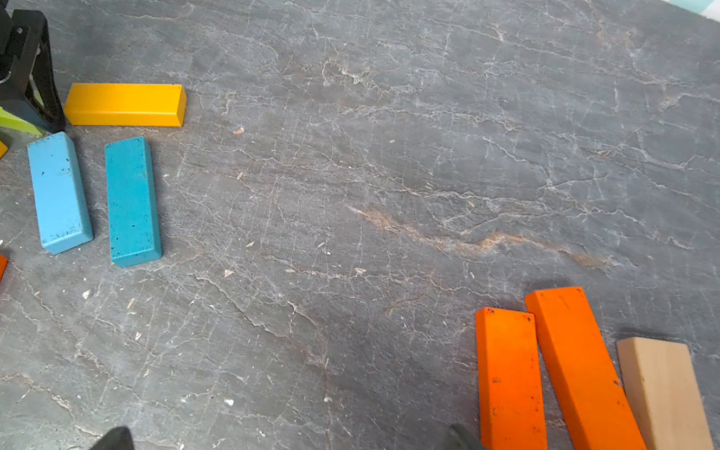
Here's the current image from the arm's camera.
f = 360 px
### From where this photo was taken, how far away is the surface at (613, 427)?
~22.1 cm

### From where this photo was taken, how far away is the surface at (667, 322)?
~27.1 cm

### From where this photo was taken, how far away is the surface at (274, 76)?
~31.6 cm

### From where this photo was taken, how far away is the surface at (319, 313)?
~23.3 cm

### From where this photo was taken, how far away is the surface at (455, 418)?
~22.2 cm

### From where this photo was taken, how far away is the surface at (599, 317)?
~26.5 cm

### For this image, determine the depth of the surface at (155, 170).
~25.9 cm

